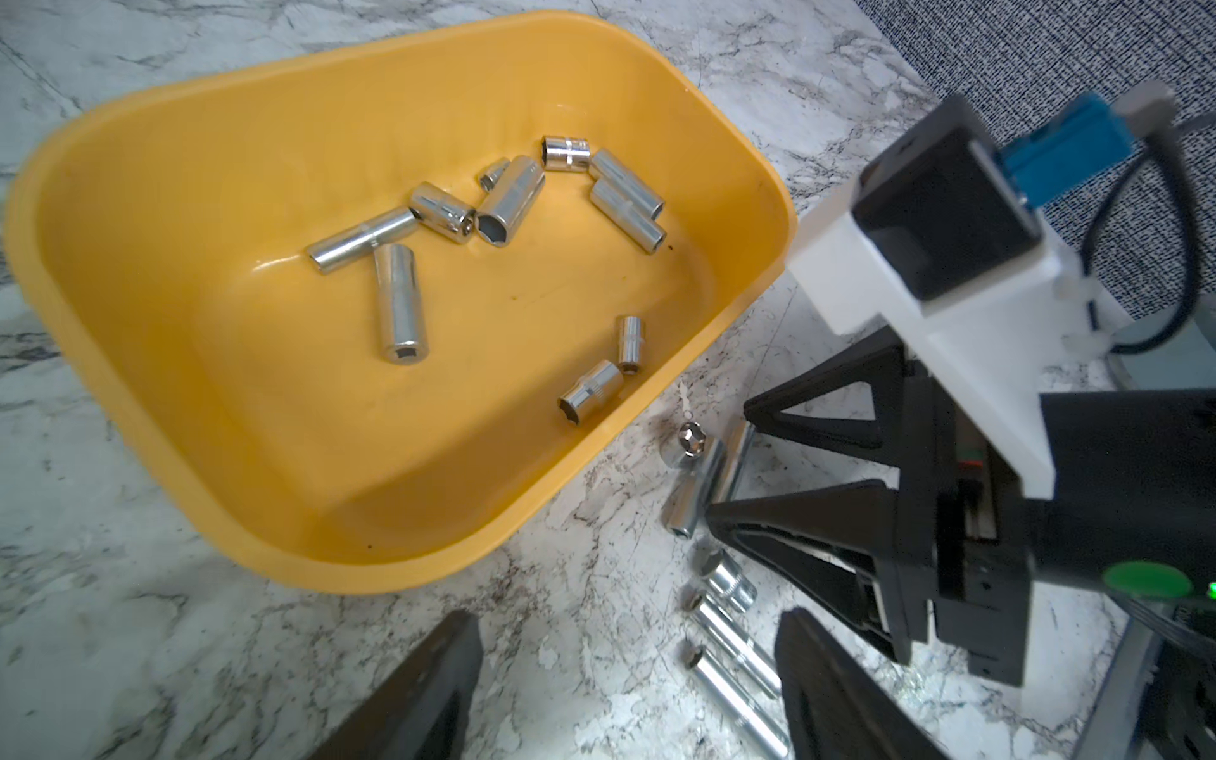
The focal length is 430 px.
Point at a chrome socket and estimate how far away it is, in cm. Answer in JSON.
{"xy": [386, 228], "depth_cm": 18.5}
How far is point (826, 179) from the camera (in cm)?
33.3
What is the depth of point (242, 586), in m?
0.134
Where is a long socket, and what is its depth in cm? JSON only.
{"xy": [749, 716], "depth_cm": 15.8}
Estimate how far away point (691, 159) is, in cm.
22.4
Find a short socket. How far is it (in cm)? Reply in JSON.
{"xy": [441, 209], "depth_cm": 19.2}
